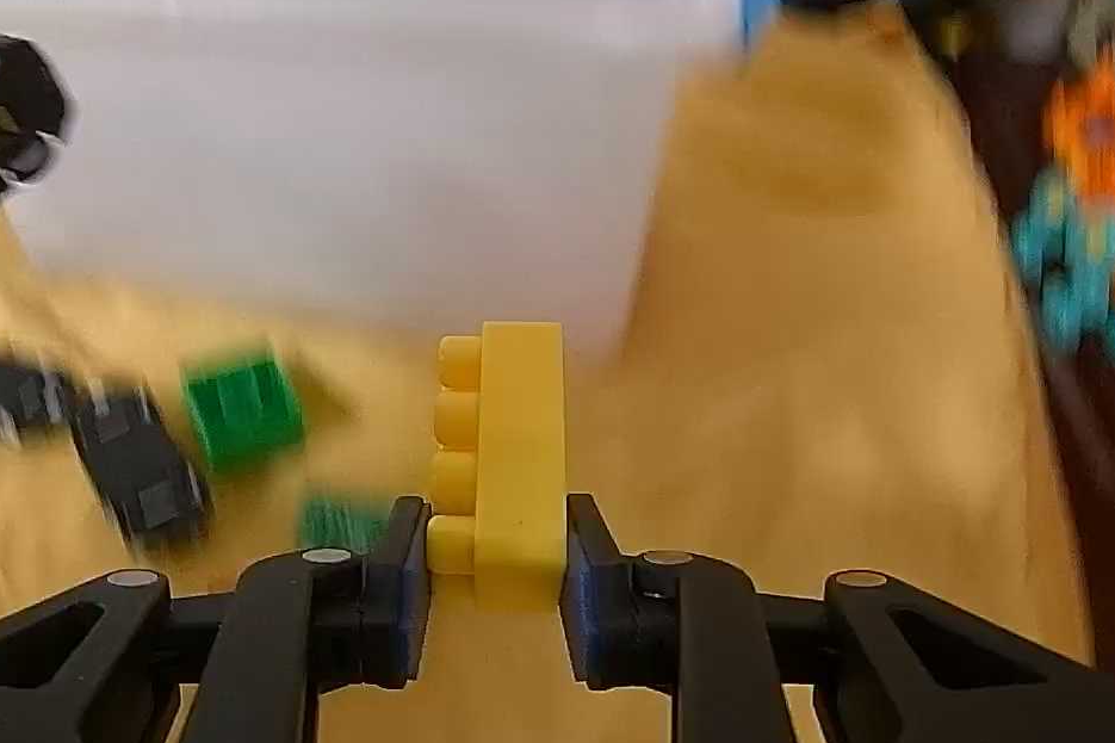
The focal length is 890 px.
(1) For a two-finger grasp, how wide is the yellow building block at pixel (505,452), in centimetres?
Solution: 2.0
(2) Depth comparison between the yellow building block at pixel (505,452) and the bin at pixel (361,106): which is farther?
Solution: bin
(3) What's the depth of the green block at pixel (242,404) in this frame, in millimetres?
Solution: 264
